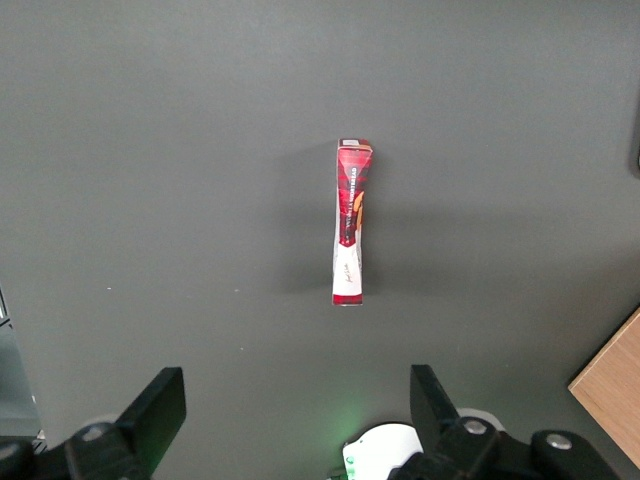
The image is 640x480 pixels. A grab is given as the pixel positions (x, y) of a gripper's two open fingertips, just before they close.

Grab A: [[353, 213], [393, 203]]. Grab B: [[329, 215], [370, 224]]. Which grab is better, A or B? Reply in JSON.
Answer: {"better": "B", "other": "finger_hits_object"}

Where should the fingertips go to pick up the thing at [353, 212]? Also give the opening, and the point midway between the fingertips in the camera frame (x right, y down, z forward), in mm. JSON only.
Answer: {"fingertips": [[330, 225], [368, 226]], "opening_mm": 50, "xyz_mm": [35, -25, 510]}

